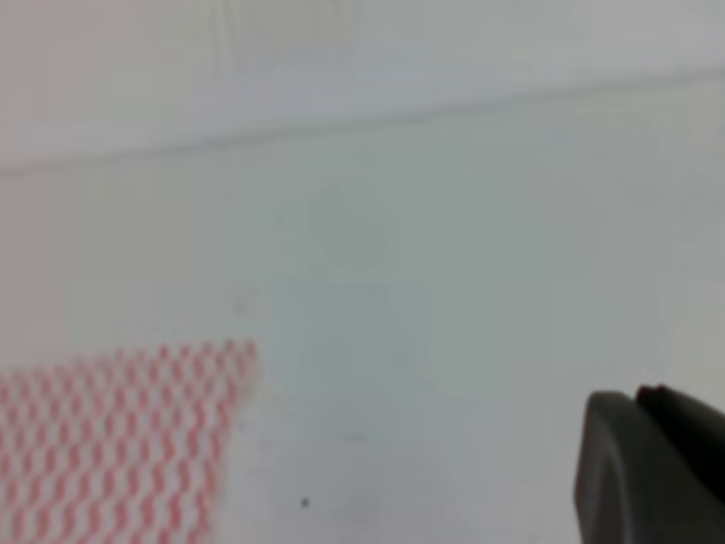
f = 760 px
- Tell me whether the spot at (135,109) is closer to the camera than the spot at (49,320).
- no
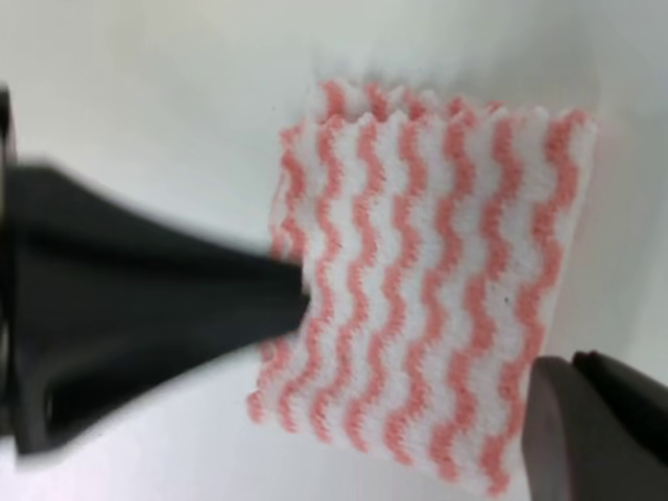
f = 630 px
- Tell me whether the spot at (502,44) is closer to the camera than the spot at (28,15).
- yes
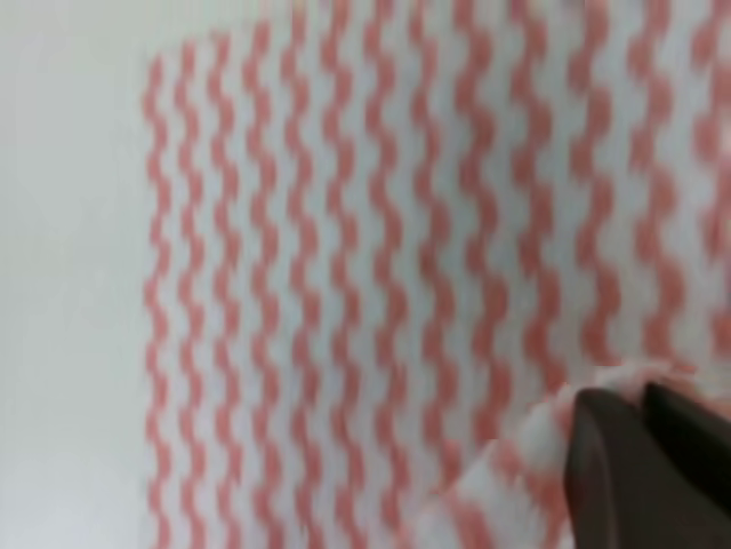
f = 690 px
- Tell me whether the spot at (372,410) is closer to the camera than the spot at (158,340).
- yes
